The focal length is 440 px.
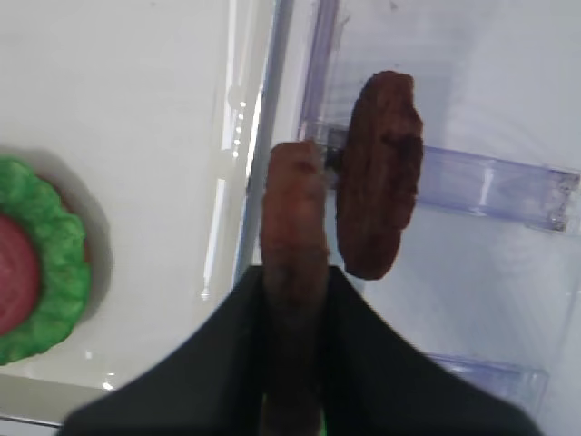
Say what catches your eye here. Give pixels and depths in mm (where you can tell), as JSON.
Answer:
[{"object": "large white rectangular tray", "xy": [163, 136], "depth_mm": 243}, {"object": "clear plastic rack", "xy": [490, 185]}]

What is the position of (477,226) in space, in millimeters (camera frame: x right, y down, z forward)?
(108, 13, 262)

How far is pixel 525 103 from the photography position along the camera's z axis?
9.69 inches

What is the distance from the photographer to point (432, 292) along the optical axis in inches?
10.65

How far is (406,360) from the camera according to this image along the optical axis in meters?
0.07

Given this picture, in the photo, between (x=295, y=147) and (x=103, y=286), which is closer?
(x=295, y=147)

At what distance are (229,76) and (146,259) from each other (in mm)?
114

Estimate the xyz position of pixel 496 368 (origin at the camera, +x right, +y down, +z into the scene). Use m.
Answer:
(0.128, 0.104, 0.282)

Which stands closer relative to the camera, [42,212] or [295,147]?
[295,147]

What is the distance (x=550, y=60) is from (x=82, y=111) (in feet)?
0.83

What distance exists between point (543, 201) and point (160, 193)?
0.22 metres

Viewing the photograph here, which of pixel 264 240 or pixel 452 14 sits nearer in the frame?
pixel 264 240

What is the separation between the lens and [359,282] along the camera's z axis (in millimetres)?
269

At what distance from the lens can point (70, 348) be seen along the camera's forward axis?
0.27 metres

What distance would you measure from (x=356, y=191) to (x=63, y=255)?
0.506 ft

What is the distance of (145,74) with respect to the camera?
0.23m

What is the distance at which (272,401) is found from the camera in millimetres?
104

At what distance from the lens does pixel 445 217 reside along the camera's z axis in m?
0.26
